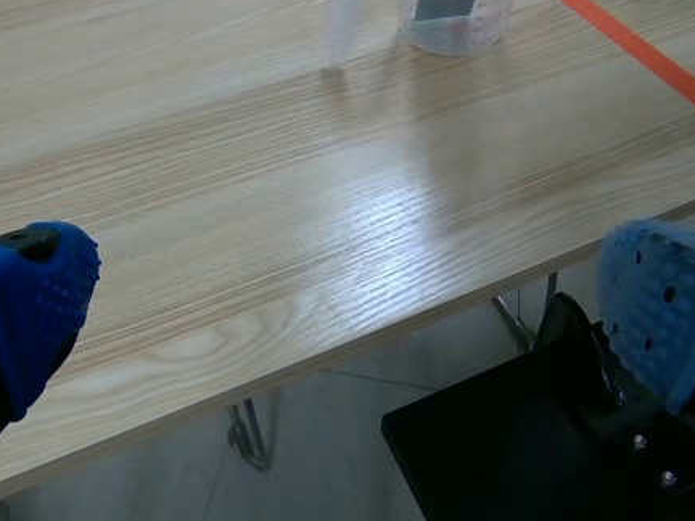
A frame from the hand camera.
Query: what's the real distance the point at (631, 103) to the point at (60, 330)
(in inches) A rough figure will do. Tell me briefly.
Result: About 16 inches, straight-line.
Query: What is the depth value of the point at (60, 330) (inches)? A rough figure will do. Tell me briefly.
Result: Estimated at 4 inches.
Query: depth from camera for the point at (422, 343)
(in inches) A rough figure will do. Tell me briefly.
Result: Roughly 45 inches.
Query: How far does the point at (145, 15) sit from the point at (293, 404) (inches)? A rough figure will do. Tell me briefly.
Result: 29 inches
Query: Please report the distance between the lens and the point at (631, 103). (in inches) A rough figure will do. Tell me briefly.
Result: 16 inches, roughly.
Query: Let me know the depth of the point at (145, 15). (in inches) A rough figure will do. Tell me briefly.
Result: Estimated at 19 inches.
Query: What is the depth value of the point at (616, 438) (inches)? A rough figure will do. Tell me briefly.
Result: Somewhere near 20 inches.
